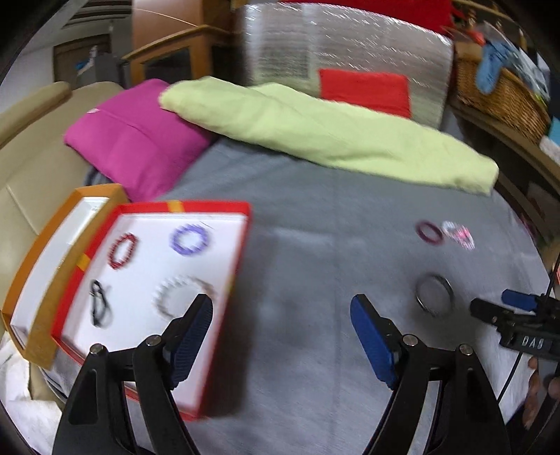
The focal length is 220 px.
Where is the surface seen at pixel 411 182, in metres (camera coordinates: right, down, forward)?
(0.297, -0.132, 0.408)

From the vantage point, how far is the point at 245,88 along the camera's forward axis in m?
0.437

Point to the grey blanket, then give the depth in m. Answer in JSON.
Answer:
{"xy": [315, 350], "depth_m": 0.186}

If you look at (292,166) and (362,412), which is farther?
(292,166)

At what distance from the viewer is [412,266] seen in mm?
249

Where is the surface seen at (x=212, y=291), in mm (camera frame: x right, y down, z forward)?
(-75, 57, 227)

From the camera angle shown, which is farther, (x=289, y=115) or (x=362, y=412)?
(x=289, y=115)

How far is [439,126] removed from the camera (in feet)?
2.494

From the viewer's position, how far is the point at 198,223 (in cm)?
30.4

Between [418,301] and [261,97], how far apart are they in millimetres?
470

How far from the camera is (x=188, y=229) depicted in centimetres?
29.1

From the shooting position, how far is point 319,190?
372mm

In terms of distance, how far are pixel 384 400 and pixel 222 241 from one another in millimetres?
268

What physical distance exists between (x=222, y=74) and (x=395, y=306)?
1.040 metres

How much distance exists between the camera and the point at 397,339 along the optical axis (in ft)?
0.230

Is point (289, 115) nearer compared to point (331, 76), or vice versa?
point (289, 115)

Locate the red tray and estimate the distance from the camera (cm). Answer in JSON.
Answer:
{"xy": [242, 242], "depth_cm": 25.5}

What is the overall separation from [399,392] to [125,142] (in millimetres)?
531

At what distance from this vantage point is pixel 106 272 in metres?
0.246
